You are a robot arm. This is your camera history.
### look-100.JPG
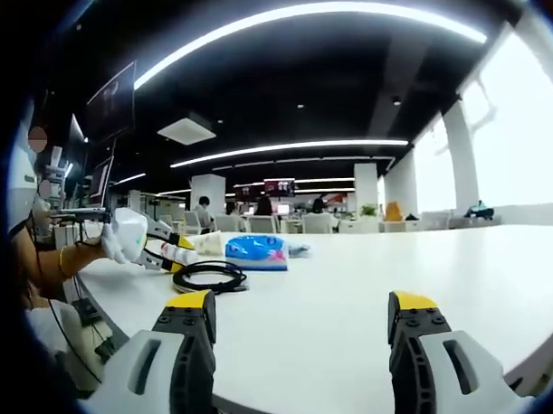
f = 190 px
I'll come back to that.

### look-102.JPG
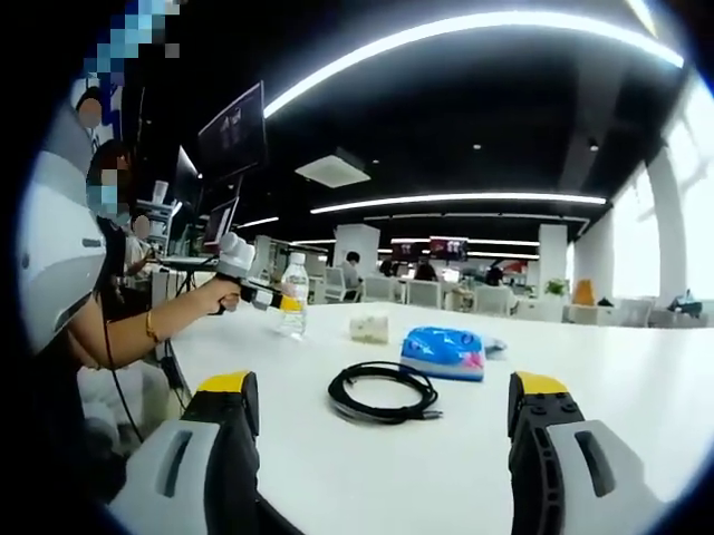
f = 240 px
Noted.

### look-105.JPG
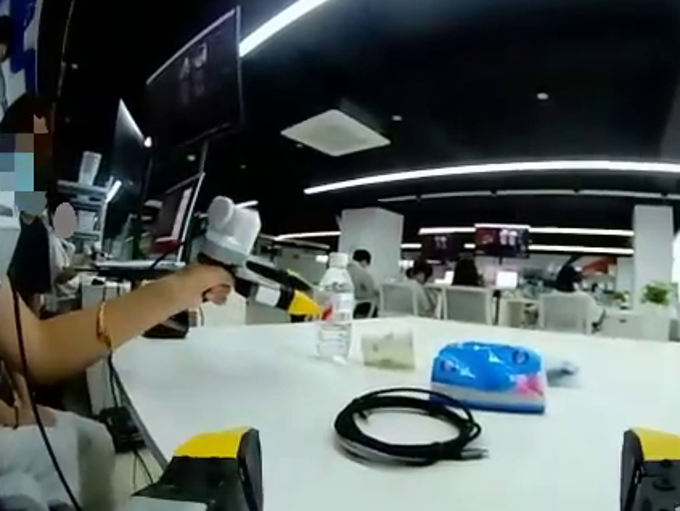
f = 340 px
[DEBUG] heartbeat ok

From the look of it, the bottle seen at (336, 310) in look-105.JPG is 565 mm from the camera.
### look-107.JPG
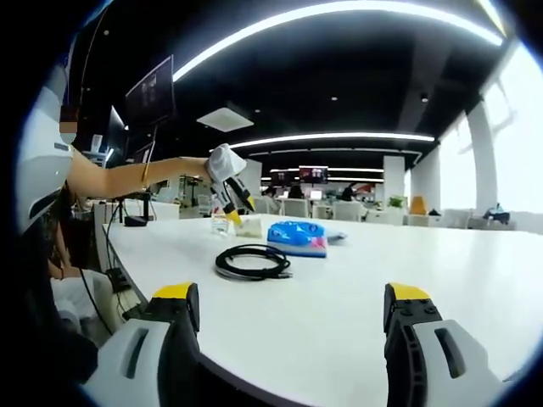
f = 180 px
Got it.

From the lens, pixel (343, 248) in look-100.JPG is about 654 mm away.
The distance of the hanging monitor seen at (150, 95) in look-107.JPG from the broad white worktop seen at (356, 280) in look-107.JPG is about 1235 mm.
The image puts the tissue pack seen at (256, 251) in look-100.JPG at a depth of 407 mm.
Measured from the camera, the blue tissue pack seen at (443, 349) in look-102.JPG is 349 mm away.
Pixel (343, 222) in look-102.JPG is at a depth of 5433 mm.
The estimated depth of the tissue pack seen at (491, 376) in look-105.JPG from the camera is 340 mm.
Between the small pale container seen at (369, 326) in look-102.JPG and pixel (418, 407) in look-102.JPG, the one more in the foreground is pixel (418, 407) in look-102.JPG.
